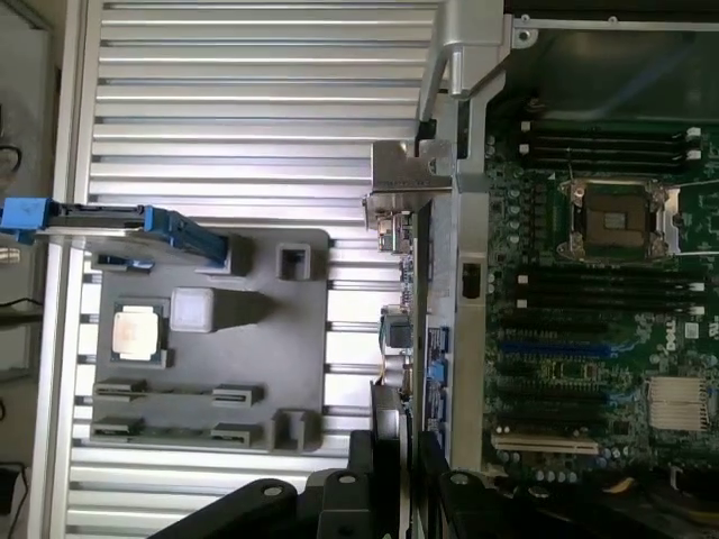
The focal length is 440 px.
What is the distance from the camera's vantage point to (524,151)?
385 millimetres

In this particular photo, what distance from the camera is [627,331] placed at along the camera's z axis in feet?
1.274

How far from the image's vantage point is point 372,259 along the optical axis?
42.6cm

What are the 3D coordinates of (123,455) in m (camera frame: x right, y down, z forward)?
(-0.227, 0.174, 0.422)

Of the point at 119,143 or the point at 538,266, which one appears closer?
the point at 538,266

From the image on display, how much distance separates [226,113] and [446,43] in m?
0.259

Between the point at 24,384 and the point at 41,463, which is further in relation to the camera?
the point at 24,384

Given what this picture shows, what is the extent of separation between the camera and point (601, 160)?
15.66 inches

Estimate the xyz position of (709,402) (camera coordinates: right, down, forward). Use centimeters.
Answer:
(30.6, 11.1, 38.1)

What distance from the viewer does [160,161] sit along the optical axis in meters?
0.444

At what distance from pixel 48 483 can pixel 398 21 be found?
56.8 cm

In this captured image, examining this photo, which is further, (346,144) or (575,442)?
(346,144)

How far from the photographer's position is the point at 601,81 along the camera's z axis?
33.5cm

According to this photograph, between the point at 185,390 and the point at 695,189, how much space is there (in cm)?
50.3

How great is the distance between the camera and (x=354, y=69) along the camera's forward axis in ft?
1.434

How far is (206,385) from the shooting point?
0.417 meters

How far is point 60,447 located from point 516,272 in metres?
0.465
